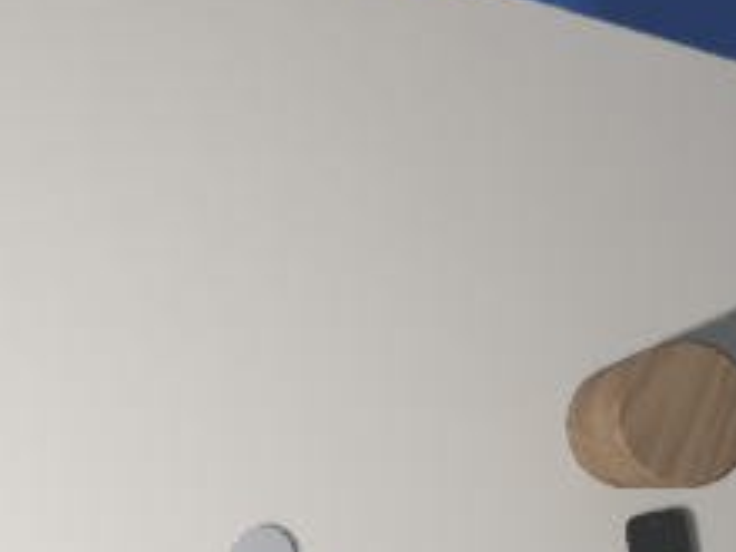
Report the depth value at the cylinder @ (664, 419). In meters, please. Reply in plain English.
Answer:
I'd say 0.421 m.
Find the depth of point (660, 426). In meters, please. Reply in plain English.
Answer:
The camera is 0.421 m from point (660, 426).
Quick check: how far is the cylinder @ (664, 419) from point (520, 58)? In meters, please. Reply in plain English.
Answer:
Just about 0.172 m.
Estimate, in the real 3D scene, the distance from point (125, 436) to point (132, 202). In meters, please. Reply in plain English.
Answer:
My estimate is 0.085 m.
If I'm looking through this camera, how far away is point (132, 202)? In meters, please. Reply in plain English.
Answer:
0.513 m from the camera.
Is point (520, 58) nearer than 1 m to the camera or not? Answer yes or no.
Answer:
Yes
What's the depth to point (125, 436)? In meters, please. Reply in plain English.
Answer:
The camera is 0.499 m from point (125, 436).
